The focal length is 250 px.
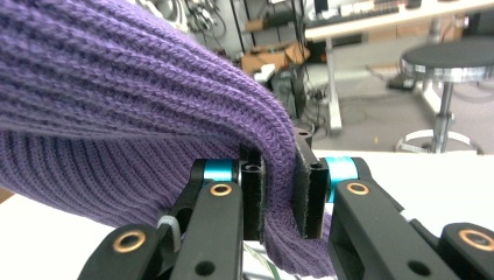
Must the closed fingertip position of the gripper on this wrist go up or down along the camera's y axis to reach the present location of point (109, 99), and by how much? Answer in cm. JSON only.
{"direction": "up", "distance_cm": 2.1}

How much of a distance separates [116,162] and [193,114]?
0.172 ft

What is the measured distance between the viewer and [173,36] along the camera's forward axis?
0.08 meters

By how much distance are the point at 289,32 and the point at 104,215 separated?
10.232ft

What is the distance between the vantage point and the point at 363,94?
194.0 centimetres

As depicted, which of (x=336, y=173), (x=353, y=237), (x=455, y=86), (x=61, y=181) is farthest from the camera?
(x=455, y=86)

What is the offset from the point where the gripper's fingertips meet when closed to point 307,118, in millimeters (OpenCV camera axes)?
(430, -168, 1727)

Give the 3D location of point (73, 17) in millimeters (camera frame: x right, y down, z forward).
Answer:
(-49, -35, 71)

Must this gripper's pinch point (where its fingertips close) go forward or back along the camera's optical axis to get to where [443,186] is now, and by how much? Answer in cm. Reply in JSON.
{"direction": "forward", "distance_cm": 22.9}

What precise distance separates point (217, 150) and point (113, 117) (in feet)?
0.14

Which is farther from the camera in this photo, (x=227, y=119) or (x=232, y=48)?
(x=232, y=48)

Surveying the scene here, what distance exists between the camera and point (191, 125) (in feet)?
0.29

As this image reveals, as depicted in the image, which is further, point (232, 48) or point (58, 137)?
point (232, 48)

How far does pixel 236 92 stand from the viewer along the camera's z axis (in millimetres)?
88

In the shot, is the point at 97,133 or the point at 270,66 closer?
the point at 97,133

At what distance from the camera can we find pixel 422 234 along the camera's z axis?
6.1cm

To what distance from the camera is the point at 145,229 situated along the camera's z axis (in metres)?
0.06

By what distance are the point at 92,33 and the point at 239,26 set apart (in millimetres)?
3247

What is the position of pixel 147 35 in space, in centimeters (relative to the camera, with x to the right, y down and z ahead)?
(-3.0, -3.2, 7.7)

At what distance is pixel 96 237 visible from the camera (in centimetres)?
40.3

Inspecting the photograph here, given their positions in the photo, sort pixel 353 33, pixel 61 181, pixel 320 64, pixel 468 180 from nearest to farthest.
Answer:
pixel 61 181
pixel 468 180
pixel 353 33
pixel 320 64

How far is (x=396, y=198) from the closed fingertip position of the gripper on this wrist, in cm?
29.7

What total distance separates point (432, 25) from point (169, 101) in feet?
5.89

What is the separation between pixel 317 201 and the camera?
87 mm

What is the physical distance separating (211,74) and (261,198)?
1.80 inches

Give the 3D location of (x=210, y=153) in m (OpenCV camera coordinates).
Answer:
(-0.016, 0.006, 0.111)

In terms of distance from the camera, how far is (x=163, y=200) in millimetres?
127
